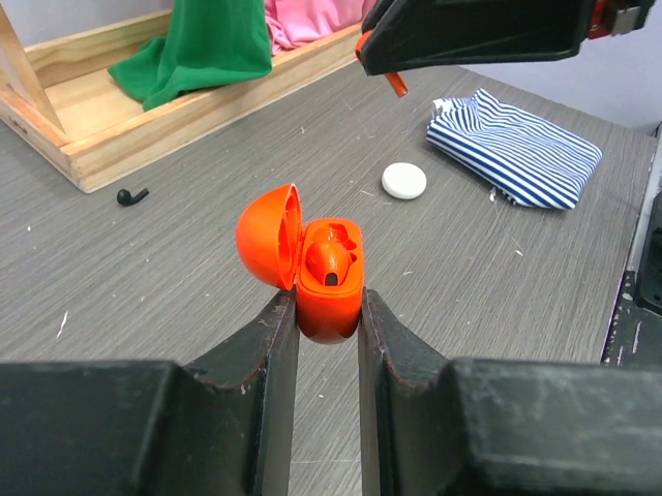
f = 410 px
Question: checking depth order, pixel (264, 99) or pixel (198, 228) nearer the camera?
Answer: pixel (198, 228)

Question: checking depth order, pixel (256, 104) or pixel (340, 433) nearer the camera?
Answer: pixel (340, 433)

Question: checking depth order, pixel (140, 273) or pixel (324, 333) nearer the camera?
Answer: pixel (324, 333)

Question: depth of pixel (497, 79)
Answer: 0.690 meters

